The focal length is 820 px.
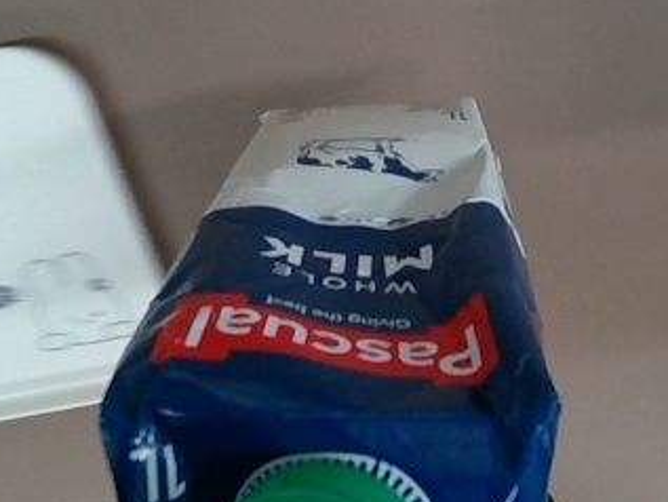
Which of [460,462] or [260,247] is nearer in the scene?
[460,462]

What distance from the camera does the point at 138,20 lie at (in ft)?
1.322

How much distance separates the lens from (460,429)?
0.300 feet

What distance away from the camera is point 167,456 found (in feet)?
0.312

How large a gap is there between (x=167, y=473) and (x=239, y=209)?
0.062m

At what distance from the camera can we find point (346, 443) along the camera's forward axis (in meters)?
0.093

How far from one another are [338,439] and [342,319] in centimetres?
2.2

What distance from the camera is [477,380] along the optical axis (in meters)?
0.097

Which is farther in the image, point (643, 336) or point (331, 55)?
point (643, 336)

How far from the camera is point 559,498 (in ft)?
1.839

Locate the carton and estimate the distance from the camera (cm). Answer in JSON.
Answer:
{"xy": [329, 395], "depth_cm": 9.5}

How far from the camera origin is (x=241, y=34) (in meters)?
0.404

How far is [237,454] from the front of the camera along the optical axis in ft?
0.312

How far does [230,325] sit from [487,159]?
9.9cm

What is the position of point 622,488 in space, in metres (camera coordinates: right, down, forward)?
(0.201, 0.165, 0.554)

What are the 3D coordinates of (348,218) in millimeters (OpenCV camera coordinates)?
(3, -6, 147)

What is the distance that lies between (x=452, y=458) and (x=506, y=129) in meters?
0.349

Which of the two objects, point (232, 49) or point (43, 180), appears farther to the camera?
point (43, 180)
